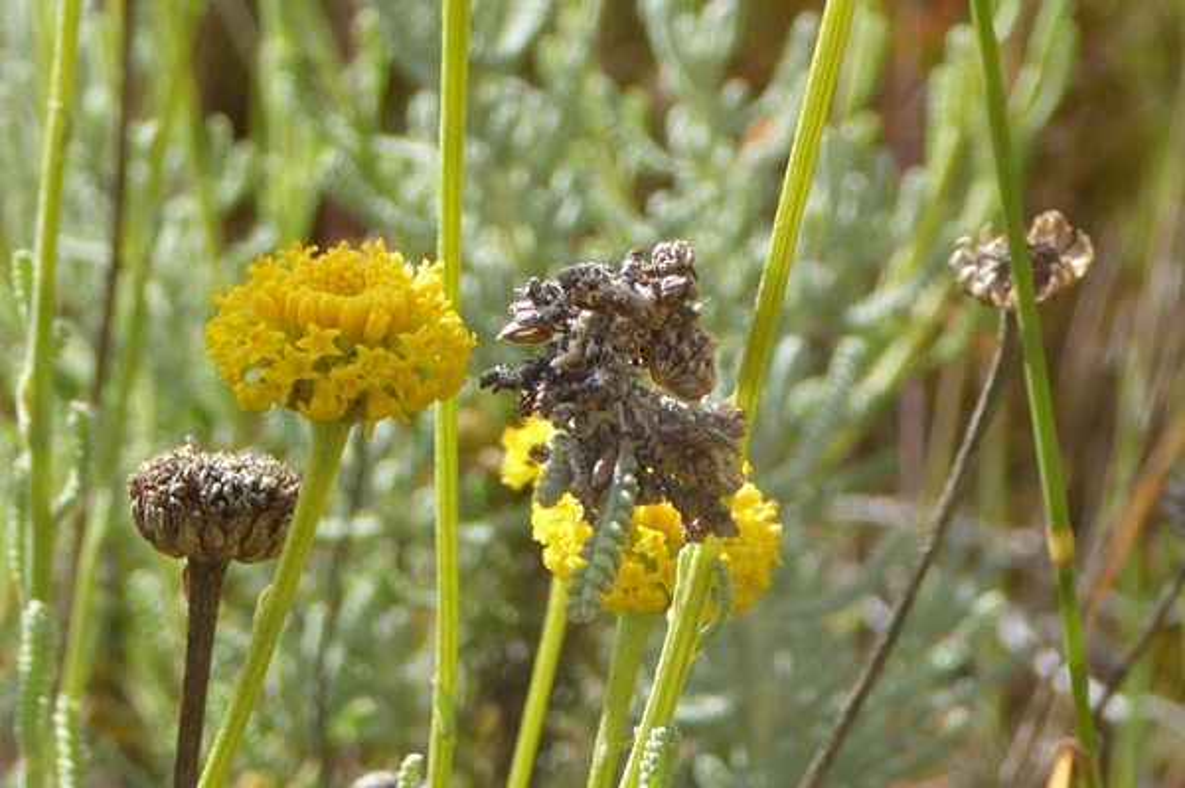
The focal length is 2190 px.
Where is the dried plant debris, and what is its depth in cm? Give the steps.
Position in the image: (613, 392)
Edge pixels: (565, 269), (704, 538)
Apparent span = √((704 − 565)² + (538 − 269)²) = 303 px
Real span ≈ 1.5 cm
Distance = focal length × real span / apparent span = 2190 × 1.5 / 303 = 10.8 cm
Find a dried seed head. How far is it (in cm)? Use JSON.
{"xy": [214, 504], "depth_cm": 11.9}
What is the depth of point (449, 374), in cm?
11.0
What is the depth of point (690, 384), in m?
0.108
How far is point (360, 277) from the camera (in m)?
0.114
